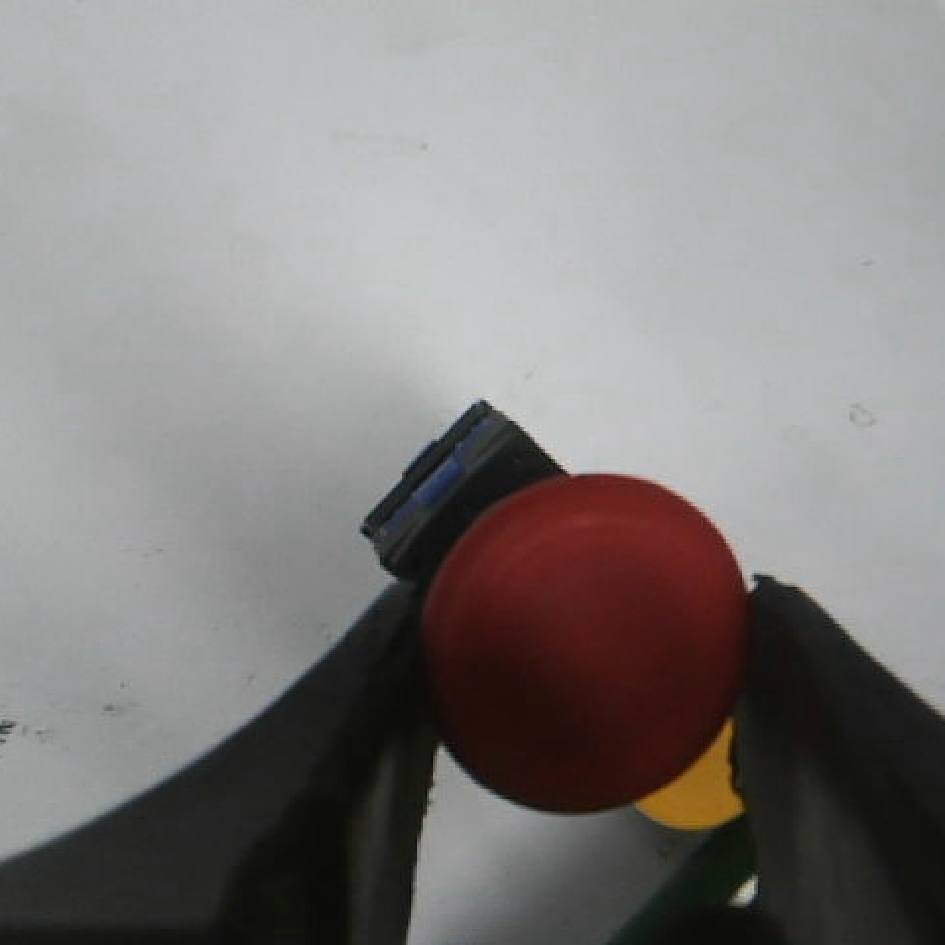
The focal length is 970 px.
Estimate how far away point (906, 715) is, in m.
0.082
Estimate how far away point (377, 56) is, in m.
0.267
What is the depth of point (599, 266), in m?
0.284
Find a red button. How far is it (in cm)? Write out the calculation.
Pixel: (585, 619)
Edges: (585, 477), (585, 810)
Size in the image = 810 − 477 = 333 px
Real size ≈ 3.7 cm
Depth = focal length × real size / size in the image = 970 × 3.7 / 333 = 10.8 cm
